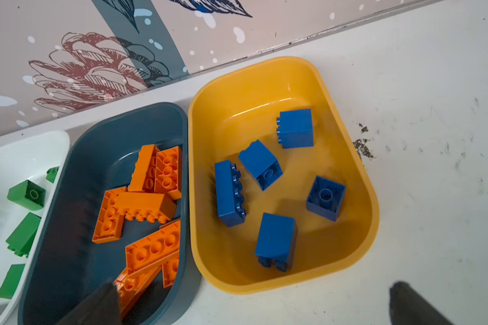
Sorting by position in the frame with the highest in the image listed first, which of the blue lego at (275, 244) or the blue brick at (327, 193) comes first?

the blue brick

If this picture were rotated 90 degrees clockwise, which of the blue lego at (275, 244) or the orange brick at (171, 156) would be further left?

the blue lego

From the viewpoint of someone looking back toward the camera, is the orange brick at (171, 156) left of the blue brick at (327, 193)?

no

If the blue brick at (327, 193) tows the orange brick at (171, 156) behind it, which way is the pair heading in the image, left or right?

right

